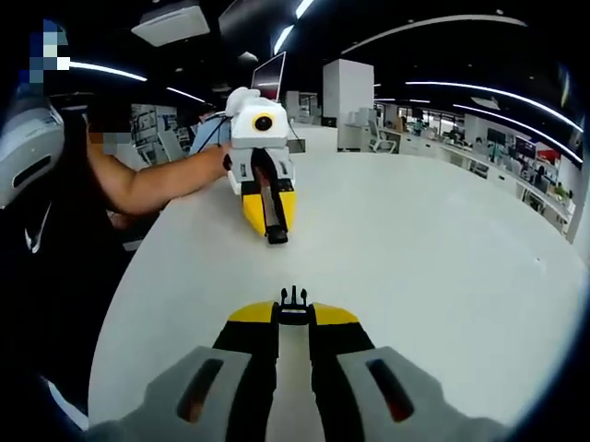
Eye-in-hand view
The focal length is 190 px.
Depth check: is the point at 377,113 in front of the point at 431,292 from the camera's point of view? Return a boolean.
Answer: false
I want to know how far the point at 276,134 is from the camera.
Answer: 9.3 inches
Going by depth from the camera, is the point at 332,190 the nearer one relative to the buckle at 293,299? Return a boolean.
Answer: false
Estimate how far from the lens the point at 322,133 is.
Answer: 76.3 inches
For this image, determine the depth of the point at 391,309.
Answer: 5.1 inches
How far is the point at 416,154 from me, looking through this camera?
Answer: 87.8 inches
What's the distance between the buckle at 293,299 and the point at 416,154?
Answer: 113.3 inches
